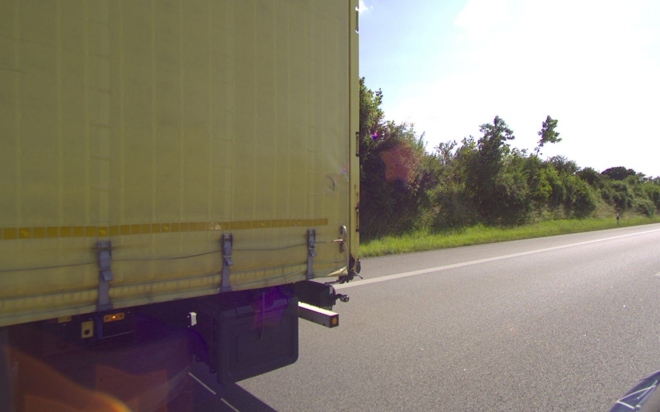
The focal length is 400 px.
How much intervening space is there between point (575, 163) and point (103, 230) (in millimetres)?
52418

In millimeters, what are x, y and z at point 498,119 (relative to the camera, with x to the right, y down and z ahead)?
(10654, -5332, 26027)

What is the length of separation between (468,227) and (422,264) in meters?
13.3

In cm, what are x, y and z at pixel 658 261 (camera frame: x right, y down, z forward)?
(879, 144, 1125)

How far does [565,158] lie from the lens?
45.8 meters

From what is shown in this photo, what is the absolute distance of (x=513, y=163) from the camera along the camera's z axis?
31409 millimetres

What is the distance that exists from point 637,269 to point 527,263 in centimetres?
229

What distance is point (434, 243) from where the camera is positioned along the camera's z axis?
15.2 meters

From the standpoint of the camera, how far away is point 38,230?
173cm

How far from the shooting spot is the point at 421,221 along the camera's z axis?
20.4 metres

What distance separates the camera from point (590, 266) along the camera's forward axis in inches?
397

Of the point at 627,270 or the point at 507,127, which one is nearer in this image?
the point at 627,270

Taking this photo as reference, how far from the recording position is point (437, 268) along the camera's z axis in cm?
1003

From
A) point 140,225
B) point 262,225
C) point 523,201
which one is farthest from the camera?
point 523,201

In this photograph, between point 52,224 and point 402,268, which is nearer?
point 52,224

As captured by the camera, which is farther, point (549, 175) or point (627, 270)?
point (549, 175)

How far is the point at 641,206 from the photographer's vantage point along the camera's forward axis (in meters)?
54.3

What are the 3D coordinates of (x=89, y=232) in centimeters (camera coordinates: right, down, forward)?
(-115, 12, 185)

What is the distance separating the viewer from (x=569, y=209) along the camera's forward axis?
1400 inches

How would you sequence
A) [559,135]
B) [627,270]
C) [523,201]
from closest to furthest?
1. [627,270]
2. [523,201]
3. [559,135]

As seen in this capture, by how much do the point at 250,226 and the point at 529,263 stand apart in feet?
33.0

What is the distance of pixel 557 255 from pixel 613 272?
118 inches

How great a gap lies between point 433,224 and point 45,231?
2032cm
